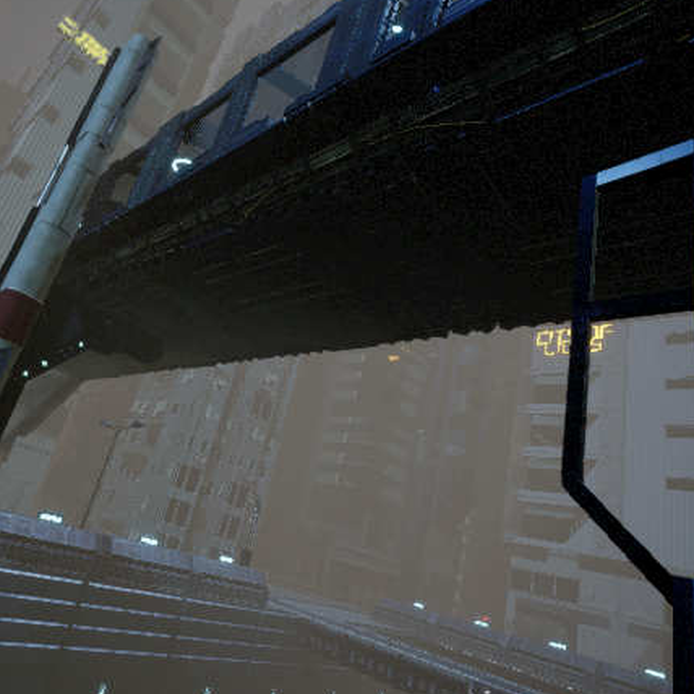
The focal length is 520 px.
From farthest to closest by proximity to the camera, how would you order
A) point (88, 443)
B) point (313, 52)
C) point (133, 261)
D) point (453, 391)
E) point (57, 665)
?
point (453, 391)
point (313, 52)
point (88, 443)
point (57, 665)
point (133, 261)

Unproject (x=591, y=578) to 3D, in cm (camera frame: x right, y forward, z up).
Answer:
(2733, 6118, -2634)

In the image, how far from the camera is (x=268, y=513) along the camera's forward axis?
67.2 meters

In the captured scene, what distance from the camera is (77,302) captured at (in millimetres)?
12420

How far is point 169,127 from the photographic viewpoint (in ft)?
39.9

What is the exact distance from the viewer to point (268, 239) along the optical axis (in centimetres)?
865

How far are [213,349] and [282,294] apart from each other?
469cm

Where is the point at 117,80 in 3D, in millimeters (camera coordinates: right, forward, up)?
(-5966, 13085, 6871)

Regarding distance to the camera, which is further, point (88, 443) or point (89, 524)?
point (88, 443)

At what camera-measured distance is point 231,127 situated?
958 cm

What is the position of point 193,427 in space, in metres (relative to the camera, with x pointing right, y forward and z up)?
(-13.87, 45.04, -7.19)

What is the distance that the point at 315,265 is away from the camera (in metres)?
9.14

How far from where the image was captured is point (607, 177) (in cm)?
314

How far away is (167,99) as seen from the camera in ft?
163

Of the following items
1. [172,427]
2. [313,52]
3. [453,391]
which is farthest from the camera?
[453,391]

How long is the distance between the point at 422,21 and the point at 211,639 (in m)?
31.3

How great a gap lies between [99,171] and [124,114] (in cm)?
175

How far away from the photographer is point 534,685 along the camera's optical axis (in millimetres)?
37835

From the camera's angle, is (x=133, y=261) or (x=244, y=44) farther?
(x=244, y=44)

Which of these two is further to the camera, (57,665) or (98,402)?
(98,402)

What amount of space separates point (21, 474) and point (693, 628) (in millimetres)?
46241

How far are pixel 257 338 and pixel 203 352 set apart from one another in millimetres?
2693

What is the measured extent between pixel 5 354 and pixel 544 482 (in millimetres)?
70067
